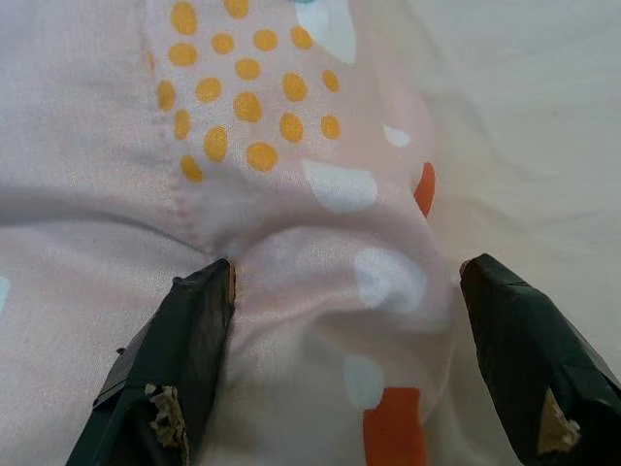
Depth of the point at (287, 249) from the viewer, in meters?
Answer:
0.09 meters.
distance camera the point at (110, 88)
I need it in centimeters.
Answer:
9 centimeters.
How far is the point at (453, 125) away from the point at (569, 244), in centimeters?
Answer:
6 centimeters.
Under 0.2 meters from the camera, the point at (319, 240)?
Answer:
Yes.
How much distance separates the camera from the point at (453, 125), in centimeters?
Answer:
15 centimeters.
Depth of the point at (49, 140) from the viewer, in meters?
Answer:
0.09 meters.
